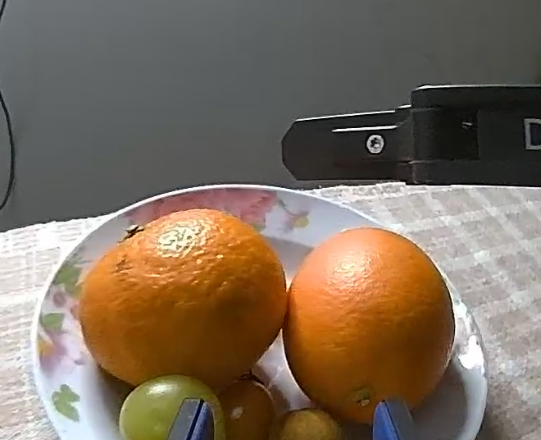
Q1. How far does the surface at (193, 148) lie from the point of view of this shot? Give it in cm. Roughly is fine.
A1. Somewhere near 60 cm.

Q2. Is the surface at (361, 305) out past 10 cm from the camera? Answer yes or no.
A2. Yes

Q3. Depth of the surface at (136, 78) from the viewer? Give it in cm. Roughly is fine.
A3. 52 cm or so.

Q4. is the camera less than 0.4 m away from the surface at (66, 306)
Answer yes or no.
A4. Yes

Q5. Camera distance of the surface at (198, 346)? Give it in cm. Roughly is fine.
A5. I'd say 15 cm.

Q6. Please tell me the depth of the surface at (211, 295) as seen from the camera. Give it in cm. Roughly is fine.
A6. It's 15 cm away.

